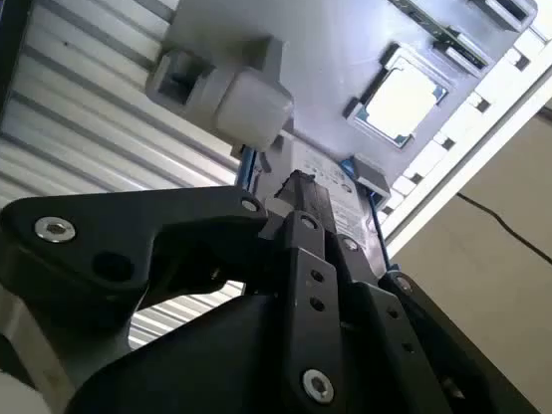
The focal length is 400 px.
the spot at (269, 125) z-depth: 7 in
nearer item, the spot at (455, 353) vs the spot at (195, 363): The spot at (195, 363)
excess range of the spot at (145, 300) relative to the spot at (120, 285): 1 in
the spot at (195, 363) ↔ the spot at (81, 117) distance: 13 in
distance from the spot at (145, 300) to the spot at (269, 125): 4 in
